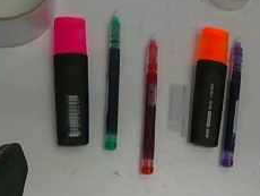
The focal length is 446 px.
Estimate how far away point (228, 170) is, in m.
0.377
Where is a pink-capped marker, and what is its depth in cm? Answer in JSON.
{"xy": [70, 79], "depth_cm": 34.8}
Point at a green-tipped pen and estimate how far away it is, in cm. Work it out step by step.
Location: (112, 82)
Endpoints: (110, 150), (116, 15)
Span in pixels = √((116 - 110)² + (150 - 15)²) = 135 px
True span ≈ 11.7 cm
Distance from the camera = focal length · true span / span in pixels = 446 · 11.7 / 135 = 38.7 cm
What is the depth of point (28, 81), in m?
0.355
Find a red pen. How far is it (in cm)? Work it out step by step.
Location: (148, 105)
Endpoints: (146, 174), (152, 39)
Span in pixels = √((152 - 146)² + (174 - 39)²) = 135 px
True span ≈ 11.6 cm
Distance from the camera = focal length · true span / span in pixels = 446 · 11.6 / 135 = 38.3 cm
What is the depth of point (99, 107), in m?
0.364
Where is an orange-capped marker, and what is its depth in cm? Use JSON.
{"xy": [208, 85], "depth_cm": 37.7}
